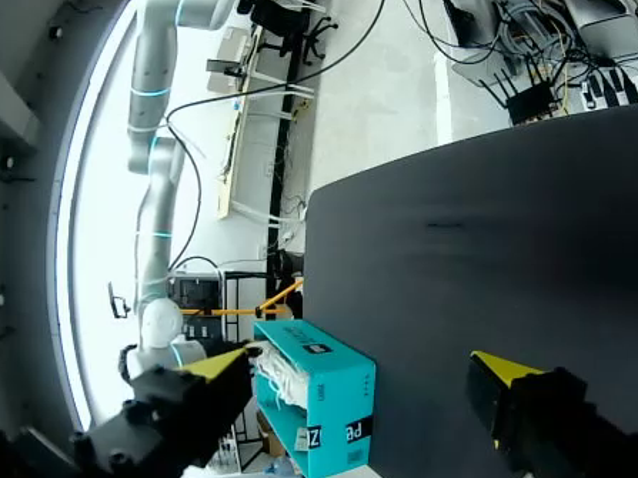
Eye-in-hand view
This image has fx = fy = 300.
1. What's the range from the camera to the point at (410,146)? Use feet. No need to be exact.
5 feet.
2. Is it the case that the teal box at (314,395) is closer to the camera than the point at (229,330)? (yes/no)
yes
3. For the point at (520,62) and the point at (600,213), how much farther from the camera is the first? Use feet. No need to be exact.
I'd say 2 feet.
